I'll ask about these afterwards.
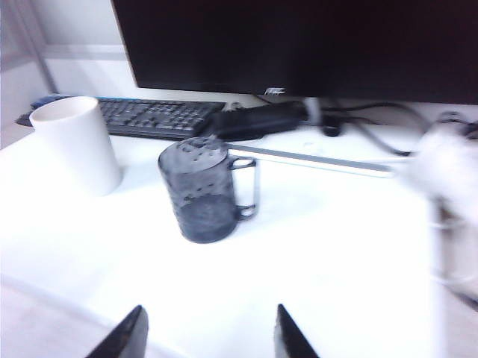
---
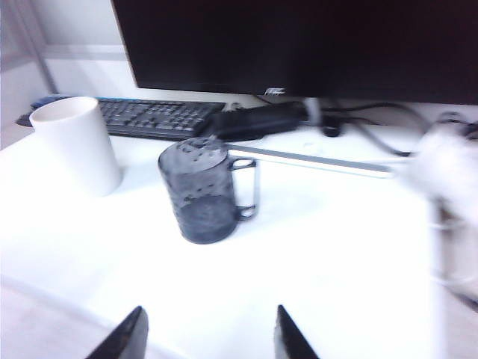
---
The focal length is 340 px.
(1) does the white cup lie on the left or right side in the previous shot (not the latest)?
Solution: left
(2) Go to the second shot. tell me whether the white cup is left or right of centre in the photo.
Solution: left
